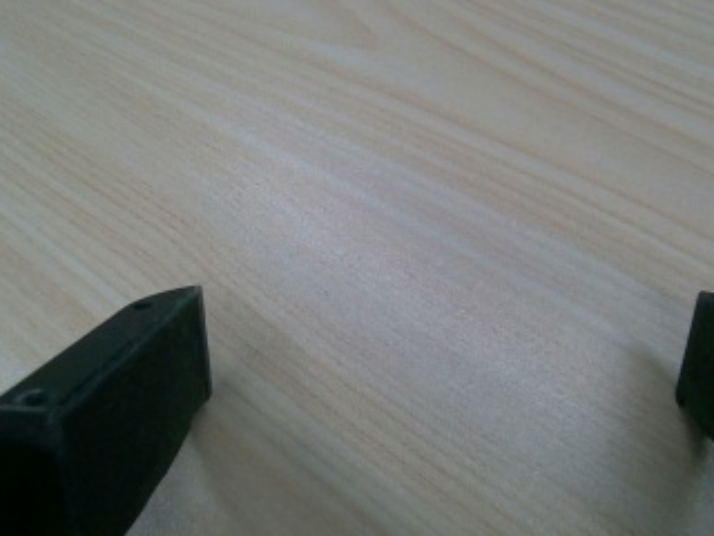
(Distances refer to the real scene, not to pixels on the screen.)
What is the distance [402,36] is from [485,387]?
10.6 cm

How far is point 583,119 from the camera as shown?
12.6 centimetres

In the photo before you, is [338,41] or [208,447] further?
[338,41]

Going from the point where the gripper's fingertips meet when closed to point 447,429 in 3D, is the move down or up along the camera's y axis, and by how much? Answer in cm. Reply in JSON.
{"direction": "down", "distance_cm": 2.5}

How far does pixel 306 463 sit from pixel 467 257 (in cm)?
5.5

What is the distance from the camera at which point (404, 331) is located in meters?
0.10

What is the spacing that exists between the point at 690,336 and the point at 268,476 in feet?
0.26

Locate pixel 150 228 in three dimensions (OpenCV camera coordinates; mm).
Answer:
(-49, -9, 119)

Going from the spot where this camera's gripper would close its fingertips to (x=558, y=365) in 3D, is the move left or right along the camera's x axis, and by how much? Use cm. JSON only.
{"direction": "right", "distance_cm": 2.4}

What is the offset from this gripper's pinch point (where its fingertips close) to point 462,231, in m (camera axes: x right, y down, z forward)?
(0.008, -0.015, 0.002)

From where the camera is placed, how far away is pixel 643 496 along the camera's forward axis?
8.5 centimetres

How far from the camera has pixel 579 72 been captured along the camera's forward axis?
0.13m

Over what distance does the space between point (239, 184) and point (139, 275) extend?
0.03 meters

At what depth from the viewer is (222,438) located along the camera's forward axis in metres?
0.10

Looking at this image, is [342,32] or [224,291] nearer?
[224,291]

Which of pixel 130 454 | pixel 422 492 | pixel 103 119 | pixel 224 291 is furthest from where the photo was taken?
pixel 103 119

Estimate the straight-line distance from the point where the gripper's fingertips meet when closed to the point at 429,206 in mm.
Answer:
22

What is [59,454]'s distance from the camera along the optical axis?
5.2cm

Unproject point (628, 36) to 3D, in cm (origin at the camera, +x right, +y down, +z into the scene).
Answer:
(8.2, -7.0, 14.0)

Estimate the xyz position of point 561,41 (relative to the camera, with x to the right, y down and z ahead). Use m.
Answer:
(0.061, -0.068, 0.140)

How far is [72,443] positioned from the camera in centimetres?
5.3

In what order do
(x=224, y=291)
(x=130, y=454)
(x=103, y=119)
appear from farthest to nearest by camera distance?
1. (x=103, y=119)
2. (x=224, y=291)
3. (x=130, y=454)

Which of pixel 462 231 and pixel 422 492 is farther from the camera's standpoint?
pixel 462 231

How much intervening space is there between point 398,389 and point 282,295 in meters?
0.03

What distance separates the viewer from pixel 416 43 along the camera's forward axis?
14.3 centimetres

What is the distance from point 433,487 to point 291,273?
5.4cm

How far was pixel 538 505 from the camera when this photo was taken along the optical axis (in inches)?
3.37
